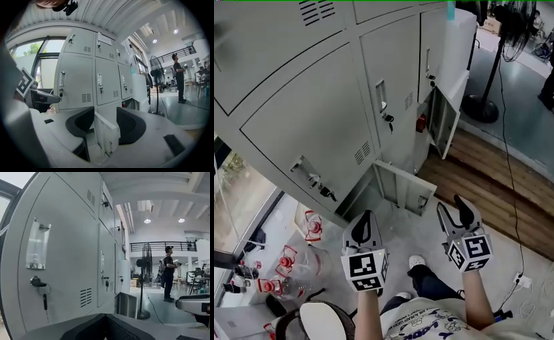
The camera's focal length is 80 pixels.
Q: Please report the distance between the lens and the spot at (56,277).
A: 17cm.
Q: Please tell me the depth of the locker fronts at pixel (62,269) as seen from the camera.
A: 19cm.
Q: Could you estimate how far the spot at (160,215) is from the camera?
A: 484cm.
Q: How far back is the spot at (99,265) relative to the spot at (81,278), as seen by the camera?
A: 12cm.
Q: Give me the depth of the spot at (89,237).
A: 32cm.
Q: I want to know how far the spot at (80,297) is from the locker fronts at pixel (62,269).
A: 11cm.
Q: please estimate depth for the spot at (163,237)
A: 540cm.
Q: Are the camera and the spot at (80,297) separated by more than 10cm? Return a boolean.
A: True
